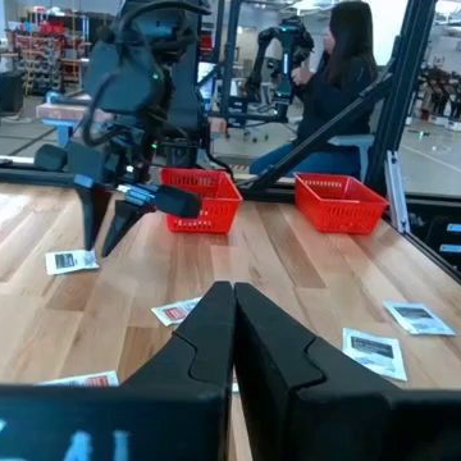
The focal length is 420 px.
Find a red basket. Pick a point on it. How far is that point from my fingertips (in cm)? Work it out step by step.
Where the fingertips would meet: pixel (238, 307), depth ~ 11.0 cm
Red basket: pixel (341, 205), depth ~ 62.7 cm
Ahead = object depth - fingertip depth = 62.7 - 11.0 = 51.7 cm
Right of the fingertips ~ 20.4 cm
Down from the fingertips ~ -6.4 cm
Total distance = sqrt(ahead**2 + right**2 + down**2) = sqrt(51.7**2 + 20.4**2 + (-6.4)**2) = 55.9 cm
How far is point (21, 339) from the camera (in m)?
0.364
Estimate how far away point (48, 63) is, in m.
3.989
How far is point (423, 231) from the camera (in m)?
0.776
